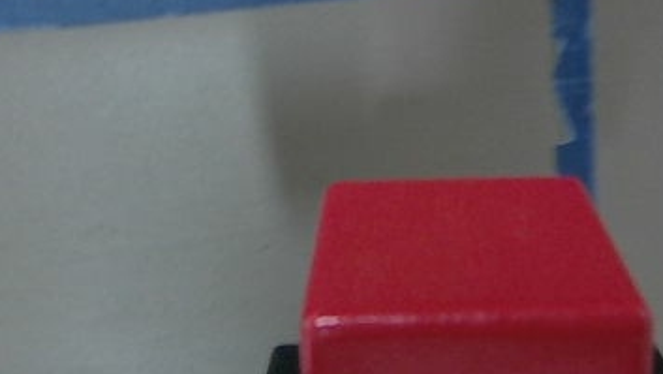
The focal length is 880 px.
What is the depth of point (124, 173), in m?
0.216
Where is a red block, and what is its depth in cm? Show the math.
Pixel: (477, 324)
Endpoints: (303, 352), (652, 352)
Apparent size = 652 - 303 = 349 px
True size ~ 5.1 cm
Distance from the camera = focal length * true size / apparent size = 880 * 5.1 / 349 = 12.9 cm
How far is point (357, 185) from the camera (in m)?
0.167
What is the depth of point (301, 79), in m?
0.213
